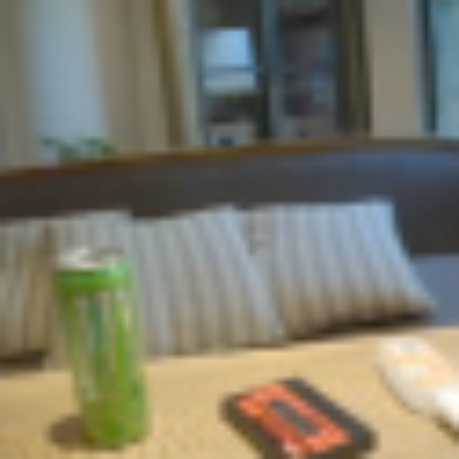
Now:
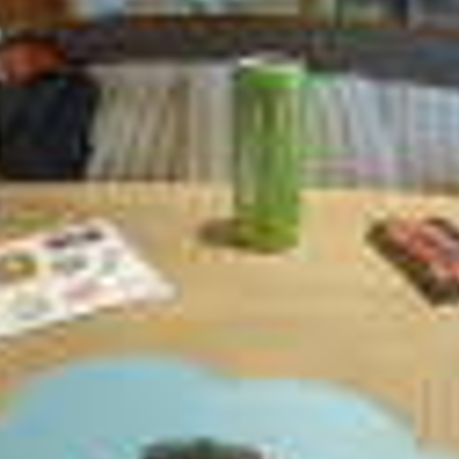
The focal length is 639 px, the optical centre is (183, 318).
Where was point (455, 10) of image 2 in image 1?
[321, 113]
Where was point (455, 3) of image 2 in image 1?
[320, 105]
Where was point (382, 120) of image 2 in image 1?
[251, 249]
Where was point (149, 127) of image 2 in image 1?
[20, 292]
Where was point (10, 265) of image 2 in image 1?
out of view
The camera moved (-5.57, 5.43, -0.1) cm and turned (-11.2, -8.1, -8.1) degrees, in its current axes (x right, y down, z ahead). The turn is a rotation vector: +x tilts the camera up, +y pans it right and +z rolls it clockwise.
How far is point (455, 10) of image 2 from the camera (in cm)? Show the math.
Match in image 1: (321, 113)
Lens distortion: too large to triangulate
Estimated depth: about 238.3 cm
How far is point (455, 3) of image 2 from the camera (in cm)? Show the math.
Match in image 1: (320, 105)
Lens distortion: too large to triangulate
Estimated depth: about 236.3 cm
